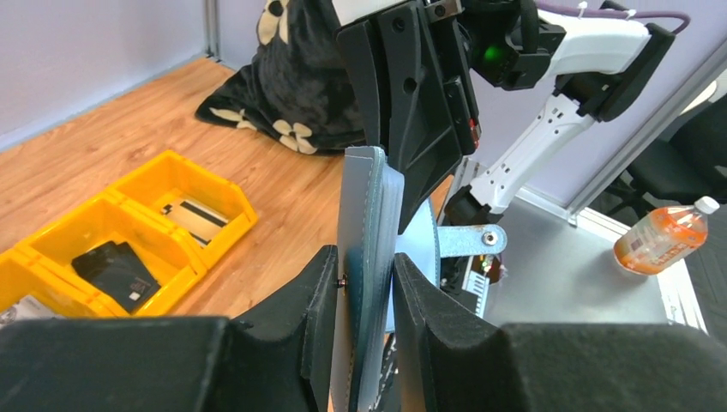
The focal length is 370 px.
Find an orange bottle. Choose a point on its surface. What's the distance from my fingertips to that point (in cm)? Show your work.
Where the fingertips would meet: pixel (368, 256), depth ≈ 14.9 cm
Orange bottle: pixel (667, 235), depth ≈ 72.3 cm
Ahead = object depth − fingertip depth = 72.3 − 14.9 = 57.4 cm
Right of the fingertips ≈ 58.9 cm
Down from the fingertips ≈ 3.2 cm
Straight-line distance = √(ahead² + right² + down²) = √(57.4² + 58.9² + 3.2²) = 82.3 cm
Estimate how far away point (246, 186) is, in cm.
69.3
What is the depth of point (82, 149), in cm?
65.2
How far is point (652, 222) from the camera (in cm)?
74.6
